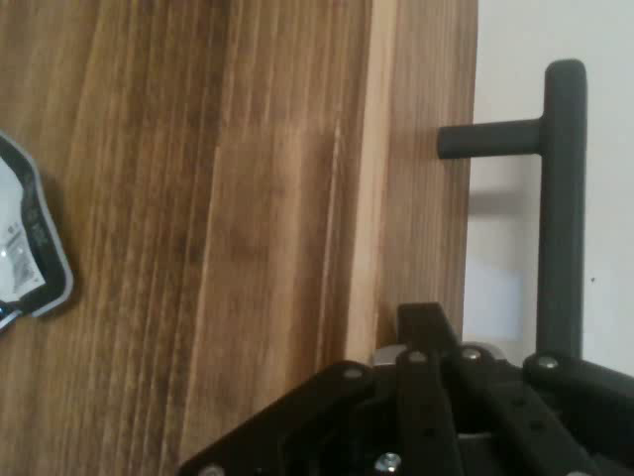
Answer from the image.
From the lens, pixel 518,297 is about 285 millimeters away.
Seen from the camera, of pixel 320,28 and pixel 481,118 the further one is pixel 481,118.
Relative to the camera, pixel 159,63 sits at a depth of 229 millimeters.
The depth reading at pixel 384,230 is 190 millimeters.
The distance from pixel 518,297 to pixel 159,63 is 190 millimeters.
